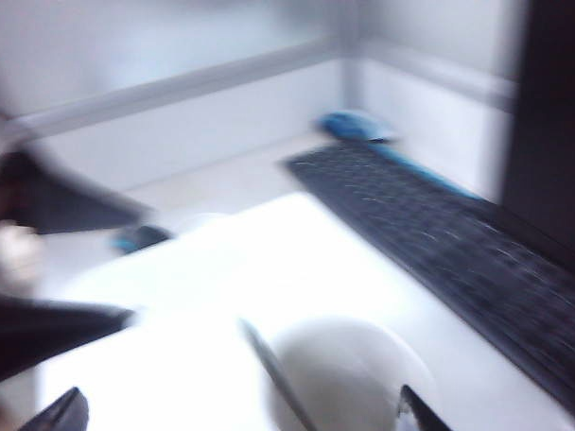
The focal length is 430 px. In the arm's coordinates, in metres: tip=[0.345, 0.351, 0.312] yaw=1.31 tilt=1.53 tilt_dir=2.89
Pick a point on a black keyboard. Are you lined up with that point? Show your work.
Black keyboard: at (511, 293)
Going straight down, the gripper lands: below the picture
Gap right in the picture ≈ 0.186 m
Gap up in the picture ≈ 0.221 m
Picture right, in the arm's axes = (cos(yaw), sin(yaw)) = (cos(1.31), sin(1.31)) = (0.258, 0.966)
Picture up, in the arm's axes = (-sin(yaw), cos(yaw)) = (-0.966, 0.258)
Move = gap right × picture right + gap up × picture up = 0.186 × (0.258, 0.966) + 0.221 × (-0.966, 0.258) = (-0.165, 0.237) m
New position = tip + move = (0.345, 0.351) + (-0.165, 0.237) = (0.180, 0.588) m
Distance to move = √((-0.165)² + 0.237²) = 0.289 m
Lined up (within 0.02 m)? 0.289 ≥ 0.02, so no
